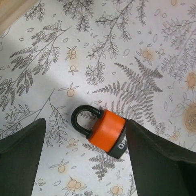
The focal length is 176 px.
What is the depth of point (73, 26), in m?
0.189
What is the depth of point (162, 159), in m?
0.079
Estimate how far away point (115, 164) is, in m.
0.224
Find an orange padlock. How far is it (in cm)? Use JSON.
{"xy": [106, 130], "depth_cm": 19.2}
